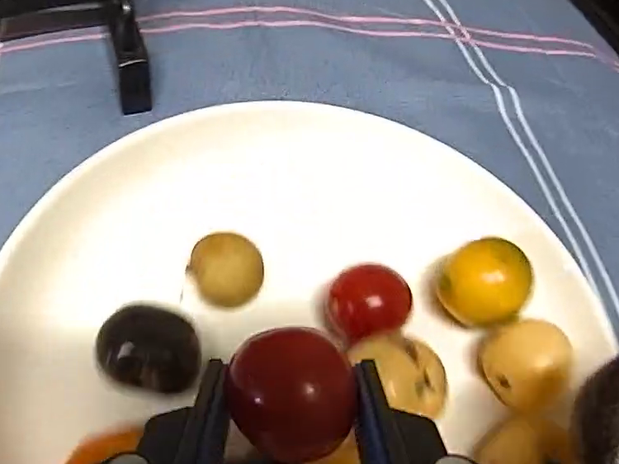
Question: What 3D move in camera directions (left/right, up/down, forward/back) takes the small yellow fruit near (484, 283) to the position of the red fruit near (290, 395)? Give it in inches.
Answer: Left by 3.0 in, down by 0.7 in, back by 3.3 in.

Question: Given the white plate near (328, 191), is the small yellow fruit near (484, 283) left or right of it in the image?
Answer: Right.

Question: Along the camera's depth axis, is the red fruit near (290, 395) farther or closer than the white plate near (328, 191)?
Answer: Closer.

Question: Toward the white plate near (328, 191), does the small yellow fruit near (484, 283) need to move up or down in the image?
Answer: Up.

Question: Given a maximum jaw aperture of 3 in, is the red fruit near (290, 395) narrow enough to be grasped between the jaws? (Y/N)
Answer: Y.

